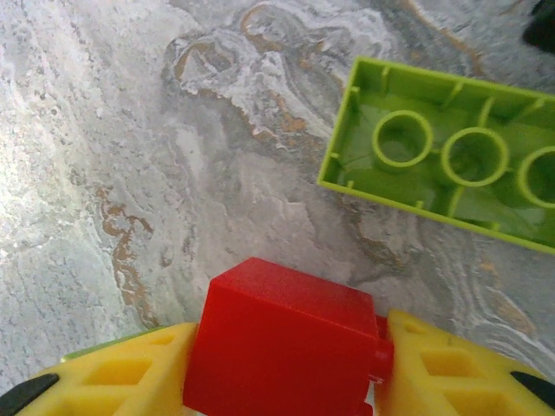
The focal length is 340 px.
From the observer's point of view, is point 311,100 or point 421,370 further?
point 311,100

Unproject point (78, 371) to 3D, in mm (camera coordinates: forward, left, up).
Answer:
(65, 39, -32)

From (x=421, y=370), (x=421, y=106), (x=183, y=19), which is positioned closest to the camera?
(x=421, y=370)

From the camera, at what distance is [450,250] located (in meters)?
0.10

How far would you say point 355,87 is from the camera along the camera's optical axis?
79 mm

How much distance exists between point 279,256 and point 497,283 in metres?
0.06

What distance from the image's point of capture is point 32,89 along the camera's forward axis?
132mm

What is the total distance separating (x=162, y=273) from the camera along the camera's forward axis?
0.387ft

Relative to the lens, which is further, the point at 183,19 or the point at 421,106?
the point at 183,19

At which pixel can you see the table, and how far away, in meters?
(130,130), 0.121 meters

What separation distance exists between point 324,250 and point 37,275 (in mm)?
113

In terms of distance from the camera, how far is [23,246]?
133 millimetres

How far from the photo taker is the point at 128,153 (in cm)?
12.1

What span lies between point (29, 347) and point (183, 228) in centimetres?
8.3

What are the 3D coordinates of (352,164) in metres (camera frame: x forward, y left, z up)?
(0.100, -0.022, 0.013)

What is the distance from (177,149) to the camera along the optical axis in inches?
4.58

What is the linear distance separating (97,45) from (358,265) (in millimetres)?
122

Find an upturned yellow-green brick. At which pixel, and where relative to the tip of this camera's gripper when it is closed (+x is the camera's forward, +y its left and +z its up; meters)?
(442, 160), offset (-0.018, -0.036, 0.046)

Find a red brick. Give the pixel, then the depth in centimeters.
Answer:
(282,340), 7.2 centimeters

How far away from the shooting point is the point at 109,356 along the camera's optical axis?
0.07 metres
